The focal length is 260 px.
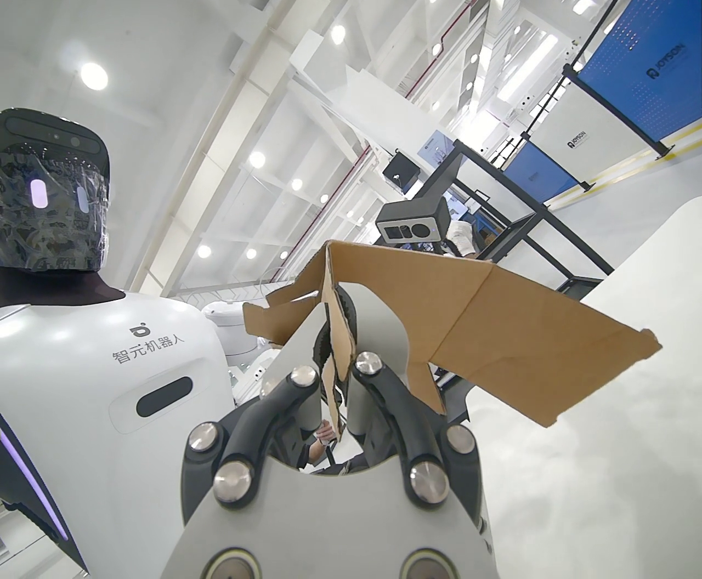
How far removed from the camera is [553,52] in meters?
4.081

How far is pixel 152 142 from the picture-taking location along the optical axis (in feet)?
9.670

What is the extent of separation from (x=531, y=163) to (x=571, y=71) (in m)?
1.155

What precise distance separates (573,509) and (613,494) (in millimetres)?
42

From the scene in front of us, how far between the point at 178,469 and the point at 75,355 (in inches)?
6.31

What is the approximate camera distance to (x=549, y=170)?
103.89 inches

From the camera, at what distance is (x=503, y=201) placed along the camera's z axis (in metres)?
3.399

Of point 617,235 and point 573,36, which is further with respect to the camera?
point 573,36

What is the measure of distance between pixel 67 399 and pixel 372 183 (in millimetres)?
5756

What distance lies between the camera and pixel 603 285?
1.545 ft

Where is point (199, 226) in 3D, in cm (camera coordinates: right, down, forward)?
(-194.9, -83.4, 356.6)

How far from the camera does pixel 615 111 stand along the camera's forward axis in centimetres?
165.2

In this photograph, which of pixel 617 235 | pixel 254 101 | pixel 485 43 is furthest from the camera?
pixel 485 43

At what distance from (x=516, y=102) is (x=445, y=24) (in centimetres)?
200.6

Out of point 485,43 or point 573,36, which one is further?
point 485,43

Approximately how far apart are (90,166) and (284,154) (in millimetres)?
4380

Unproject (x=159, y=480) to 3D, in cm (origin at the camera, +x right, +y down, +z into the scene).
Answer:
(-19.2, 19.9, 27.1)

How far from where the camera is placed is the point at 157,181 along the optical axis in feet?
10.668

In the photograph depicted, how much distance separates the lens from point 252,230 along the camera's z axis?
188.85 inches

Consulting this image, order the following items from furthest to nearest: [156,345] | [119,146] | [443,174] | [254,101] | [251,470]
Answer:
[254,101] → [119,146] → [443,174] → [156,345] → [251,470]

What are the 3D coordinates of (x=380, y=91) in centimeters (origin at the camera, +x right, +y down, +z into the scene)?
(48.0, -260.6, 341.0)

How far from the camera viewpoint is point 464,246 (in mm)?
1725
